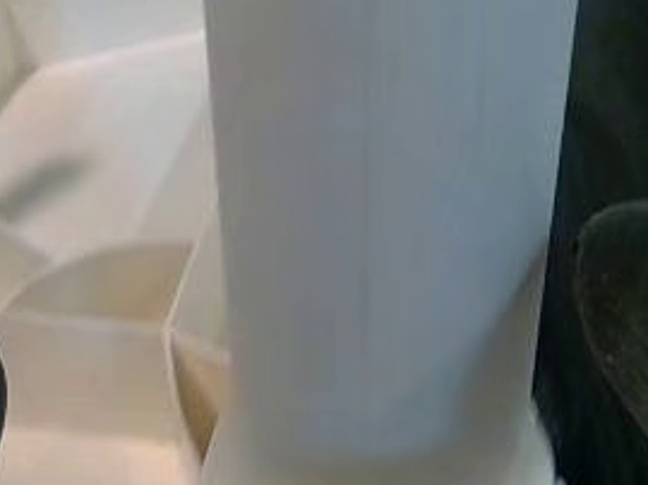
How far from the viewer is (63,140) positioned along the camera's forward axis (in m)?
0.333

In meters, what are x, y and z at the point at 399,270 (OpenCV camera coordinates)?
(0.007, 0.003, 0.097)

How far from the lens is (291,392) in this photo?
110 mm

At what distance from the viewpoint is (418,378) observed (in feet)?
0.346

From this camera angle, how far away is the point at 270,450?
0.119 meters

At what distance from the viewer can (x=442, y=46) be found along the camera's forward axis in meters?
0.086

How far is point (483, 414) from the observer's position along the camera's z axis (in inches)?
4.46

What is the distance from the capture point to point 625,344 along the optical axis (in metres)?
0.098

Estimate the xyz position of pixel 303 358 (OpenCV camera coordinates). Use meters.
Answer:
(-0.002, 0.012, 0.106)

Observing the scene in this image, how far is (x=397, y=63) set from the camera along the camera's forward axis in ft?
0.283

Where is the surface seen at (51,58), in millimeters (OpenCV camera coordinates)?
(-108, -73, 373)

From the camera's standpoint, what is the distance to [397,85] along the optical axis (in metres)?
0.087
